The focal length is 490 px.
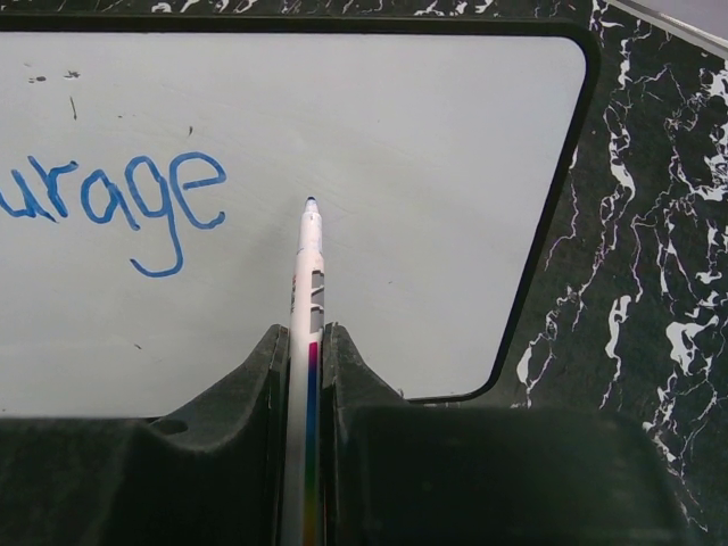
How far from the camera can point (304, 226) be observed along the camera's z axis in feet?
0.56

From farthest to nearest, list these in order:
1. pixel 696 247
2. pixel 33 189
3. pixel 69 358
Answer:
1. pixel 696 247
2. pixel 69 358
3. pixel 33 189

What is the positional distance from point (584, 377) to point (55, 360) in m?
0.34

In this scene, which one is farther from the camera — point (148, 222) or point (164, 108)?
point (148, 222)

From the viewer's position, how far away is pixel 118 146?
7.19 inches

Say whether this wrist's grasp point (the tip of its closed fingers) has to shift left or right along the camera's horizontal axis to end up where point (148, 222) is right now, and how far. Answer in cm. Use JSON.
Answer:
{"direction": "left", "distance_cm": 7.4}

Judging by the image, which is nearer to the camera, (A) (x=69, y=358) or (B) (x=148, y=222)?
(B) (x=148, y=222)

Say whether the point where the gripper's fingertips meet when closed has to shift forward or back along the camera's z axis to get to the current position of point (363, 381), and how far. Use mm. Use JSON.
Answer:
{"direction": "back", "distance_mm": 50}

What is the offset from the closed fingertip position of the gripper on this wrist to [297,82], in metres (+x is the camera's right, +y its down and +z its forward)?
(-0.007, -0.089, 0.032)

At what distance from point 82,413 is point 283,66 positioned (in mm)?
216

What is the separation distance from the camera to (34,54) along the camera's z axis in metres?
0.16

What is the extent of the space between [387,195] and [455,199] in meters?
0.03

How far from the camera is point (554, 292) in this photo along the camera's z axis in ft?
1.23

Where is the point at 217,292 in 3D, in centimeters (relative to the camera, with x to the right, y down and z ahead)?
(-7.0, 0.9, 23.0)

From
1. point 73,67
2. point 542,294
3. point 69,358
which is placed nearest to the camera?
point 73,67

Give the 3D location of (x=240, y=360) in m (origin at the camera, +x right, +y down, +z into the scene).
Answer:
(-0.066, 0.046, 0.258)

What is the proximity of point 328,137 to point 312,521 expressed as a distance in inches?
5.55

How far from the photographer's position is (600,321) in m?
0.38

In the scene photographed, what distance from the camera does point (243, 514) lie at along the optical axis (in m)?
0.06

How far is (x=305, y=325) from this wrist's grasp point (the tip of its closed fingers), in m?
0.009

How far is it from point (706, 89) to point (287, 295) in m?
0.46

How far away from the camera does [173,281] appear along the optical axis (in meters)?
0.22

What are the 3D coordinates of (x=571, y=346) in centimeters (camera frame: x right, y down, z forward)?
(14.9, 5.3, 36.5)

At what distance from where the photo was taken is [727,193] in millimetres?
435

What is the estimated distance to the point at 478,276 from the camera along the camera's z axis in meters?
0.25

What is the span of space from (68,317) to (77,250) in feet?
0.13

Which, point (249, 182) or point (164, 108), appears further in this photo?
point (249, 182)
